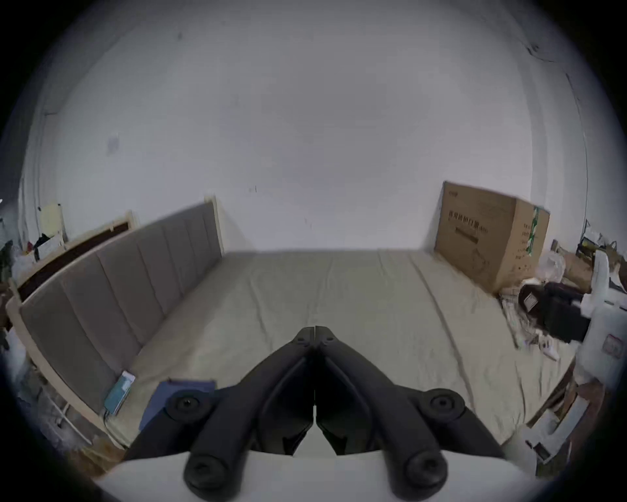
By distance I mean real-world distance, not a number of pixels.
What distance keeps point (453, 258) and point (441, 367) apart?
0.850 metres

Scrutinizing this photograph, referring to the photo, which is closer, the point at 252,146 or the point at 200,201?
the point at 252,146

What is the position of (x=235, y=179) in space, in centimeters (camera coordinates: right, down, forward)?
(-47.2, -43.7, 101.0)

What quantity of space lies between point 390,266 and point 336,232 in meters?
0.390

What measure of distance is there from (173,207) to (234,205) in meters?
0.501

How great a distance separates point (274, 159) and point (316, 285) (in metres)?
0.740

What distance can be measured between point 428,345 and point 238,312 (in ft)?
2.188

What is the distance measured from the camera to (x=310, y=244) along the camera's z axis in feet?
3.859

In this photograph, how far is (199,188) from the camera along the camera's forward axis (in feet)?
3.324

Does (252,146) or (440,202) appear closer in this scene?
(252,146)

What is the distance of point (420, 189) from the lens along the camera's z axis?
1.041 m

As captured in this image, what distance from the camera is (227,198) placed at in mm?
1050

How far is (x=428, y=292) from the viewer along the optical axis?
28.11 inches

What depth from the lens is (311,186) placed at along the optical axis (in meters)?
1.041

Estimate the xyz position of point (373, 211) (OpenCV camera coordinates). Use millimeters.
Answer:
(369, -251, 1102)

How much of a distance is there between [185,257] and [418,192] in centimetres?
137.9

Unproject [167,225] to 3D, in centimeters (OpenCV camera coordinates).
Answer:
(-60.7, -10.9, 61.2)

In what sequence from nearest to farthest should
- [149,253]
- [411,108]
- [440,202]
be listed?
[149,253] → [411,108] → [440,202]

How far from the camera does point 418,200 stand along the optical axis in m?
1.071

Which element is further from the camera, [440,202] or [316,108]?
[440,202]

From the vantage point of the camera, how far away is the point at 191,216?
2.575ft

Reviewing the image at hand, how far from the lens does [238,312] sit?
0.635 m

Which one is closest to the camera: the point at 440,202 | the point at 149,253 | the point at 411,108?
the point at 149,253
